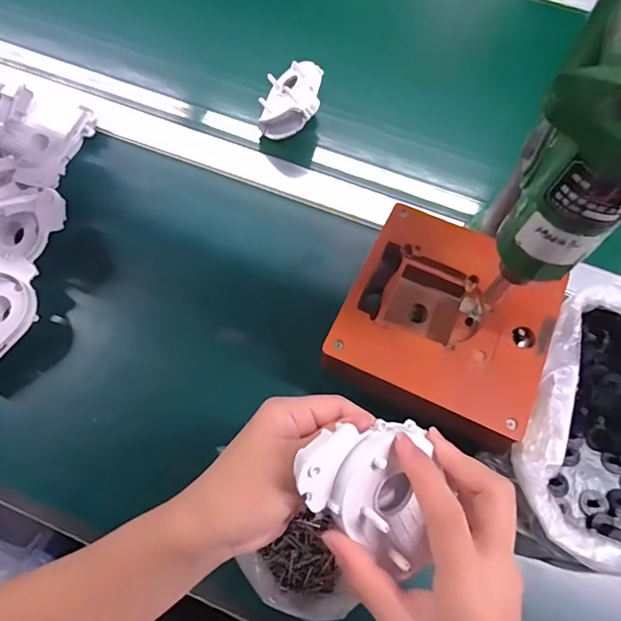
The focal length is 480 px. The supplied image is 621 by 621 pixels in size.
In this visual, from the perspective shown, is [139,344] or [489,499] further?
[139,344]

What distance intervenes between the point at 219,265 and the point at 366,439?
0.272m

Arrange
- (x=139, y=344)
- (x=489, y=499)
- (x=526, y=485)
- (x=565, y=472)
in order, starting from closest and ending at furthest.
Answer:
(x=489, y=499), (x=526, y=485), (x=565, y=472), (x=139, y=344)

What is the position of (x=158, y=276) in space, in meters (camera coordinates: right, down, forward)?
(-0.144, -0.032, 0.452)

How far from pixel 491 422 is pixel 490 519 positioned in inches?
4.42

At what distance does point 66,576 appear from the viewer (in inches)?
10.73

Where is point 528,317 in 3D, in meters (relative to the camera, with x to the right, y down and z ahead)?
(0.165, 0.005, 0.363)

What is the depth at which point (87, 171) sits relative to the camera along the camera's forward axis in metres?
0.504

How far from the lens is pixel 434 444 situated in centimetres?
26.0

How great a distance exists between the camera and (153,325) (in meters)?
0.439

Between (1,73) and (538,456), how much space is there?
26.49 inches

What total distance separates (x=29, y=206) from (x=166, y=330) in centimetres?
15.3

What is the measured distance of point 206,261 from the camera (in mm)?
467

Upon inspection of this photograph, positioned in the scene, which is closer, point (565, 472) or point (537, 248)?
point (537, 248)

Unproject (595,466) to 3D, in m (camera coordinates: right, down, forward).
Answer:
(0.230, 0.126, 0.387)

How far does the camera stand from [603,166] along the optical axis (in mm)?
190

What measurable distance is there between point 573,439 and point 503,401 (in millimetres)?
103

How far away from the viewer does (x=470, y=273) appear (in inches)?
15.00

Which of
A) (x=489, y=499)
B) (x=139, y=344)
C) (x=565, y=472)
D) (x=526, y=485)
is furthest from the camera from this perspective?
(x=139, y=344)

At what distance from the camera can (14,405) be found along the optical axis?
0.403 metres

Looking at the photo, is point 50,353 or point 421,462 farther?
point 50,353

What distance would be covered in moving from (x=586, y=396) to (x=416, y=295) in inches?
6.32

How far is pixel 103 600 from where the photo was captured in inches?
10.39
